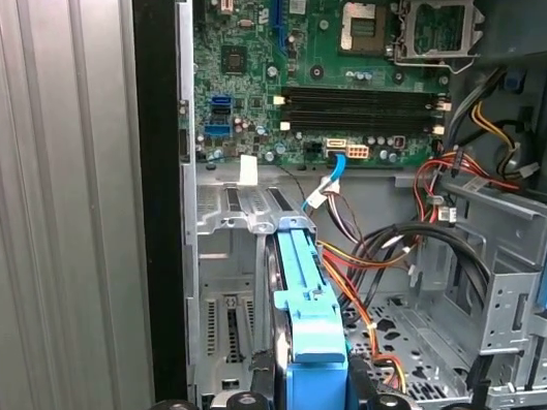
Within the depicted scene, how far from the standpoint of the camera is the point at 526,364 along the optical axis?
0.951ft

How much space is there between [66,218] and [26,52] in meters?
0.14

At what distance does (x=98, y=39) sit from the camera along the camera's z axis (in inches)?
13.65

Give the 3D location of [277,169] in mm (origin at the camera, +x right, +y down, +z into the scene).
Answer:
(4, -33, 389)

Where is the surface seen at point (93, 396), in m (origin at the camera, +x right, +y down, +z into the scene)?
(-0.191, 0.203, 0.424)

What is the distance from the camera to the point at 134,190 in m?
0.38

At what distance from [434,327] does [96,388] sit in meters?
0.35

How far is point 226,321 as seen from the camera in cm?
36.0

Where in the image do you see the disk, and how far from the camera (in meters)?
[302,300], 0.159 meters

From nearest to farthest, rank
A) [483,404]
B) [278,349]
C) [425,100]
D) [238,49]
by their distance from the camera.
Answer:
[278,349] < [483,404] < [238,49] < [425,100]

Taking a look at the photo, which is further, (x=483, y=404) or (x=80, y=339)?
(x=80, y=339)

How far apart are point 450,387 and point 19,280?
39.2 centimetres

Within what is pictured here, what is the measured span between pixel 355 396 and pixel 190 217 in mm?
134

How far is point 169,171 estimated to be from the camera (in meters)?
0.21

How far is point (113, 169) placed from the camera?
14.67 inches

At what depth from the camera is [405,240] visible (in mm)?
381

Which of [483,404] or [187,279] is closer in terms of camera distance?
[187,279]

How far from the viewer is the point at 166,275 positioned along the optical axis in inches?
8.72
